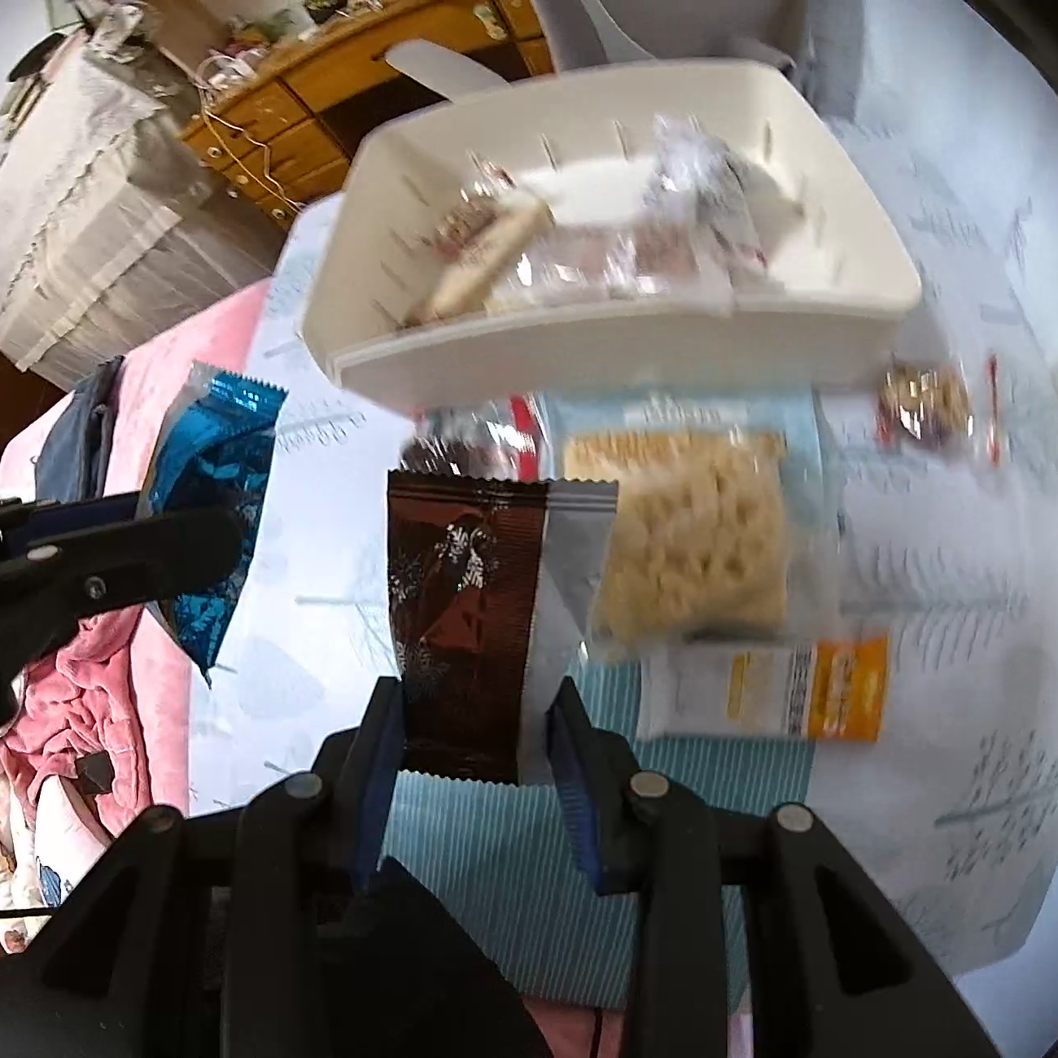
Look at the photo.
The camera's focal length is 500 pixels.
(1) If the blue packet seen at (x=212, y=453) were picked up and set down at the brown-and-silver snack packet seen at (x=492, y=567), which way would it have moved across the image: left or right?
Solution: right
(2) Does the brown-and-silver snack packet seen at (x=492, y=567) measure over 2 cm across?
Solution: yes
